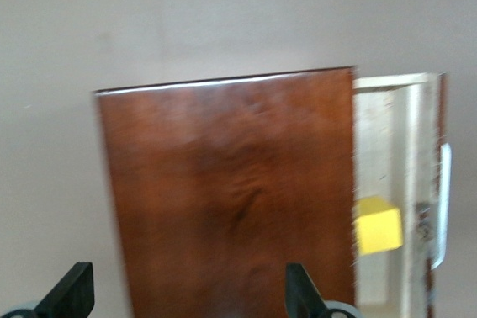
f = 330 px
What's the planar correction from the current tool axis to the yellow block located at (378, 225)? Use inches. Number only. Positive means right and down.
[8.2, 1.9]
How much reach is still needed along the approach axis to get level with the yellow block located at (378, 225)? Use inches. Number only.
8.4
